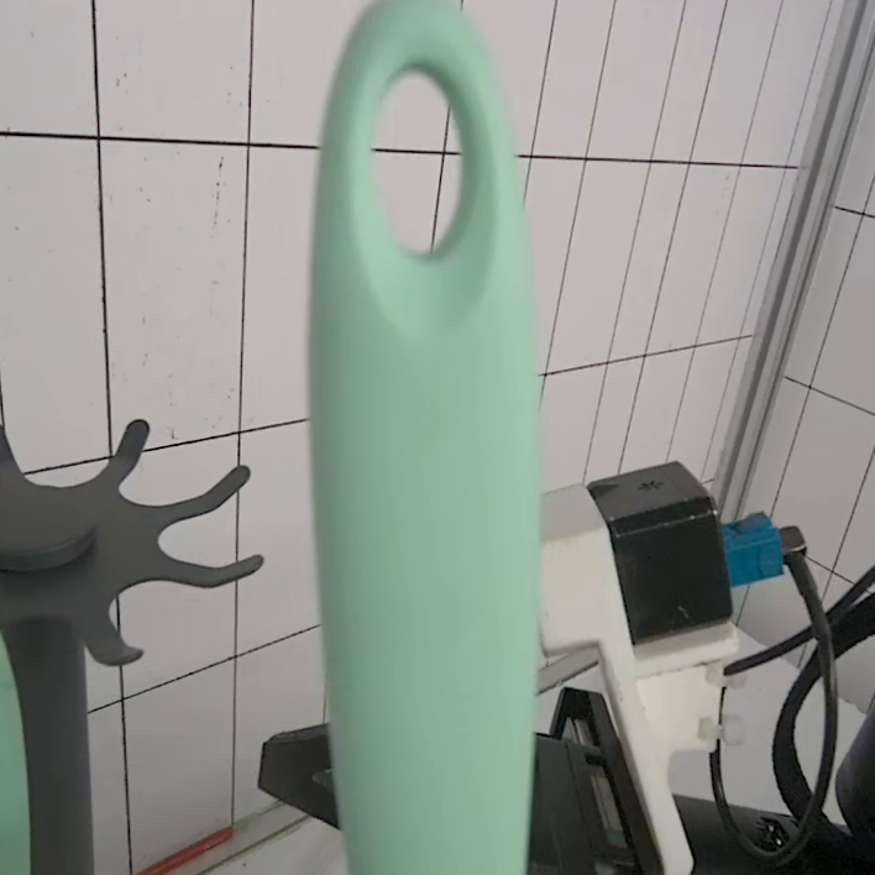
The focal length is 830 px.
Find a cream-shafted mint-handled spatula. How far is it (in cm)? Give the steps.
Position in the image: (461, 597)
Edge pixels: (320, 590), (538, 587)
Span in pixels = √((538 - 320)² + (590 - 587)²) = 218 px
True span ≈ 1.6 cm
Depth = focal length × true span / span in pixels = 830 × 1.6 / 218 = 6.1 cm
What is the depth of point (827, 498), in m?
0.839
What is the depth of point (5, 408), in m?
0.428
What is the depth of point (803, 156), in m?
0.777
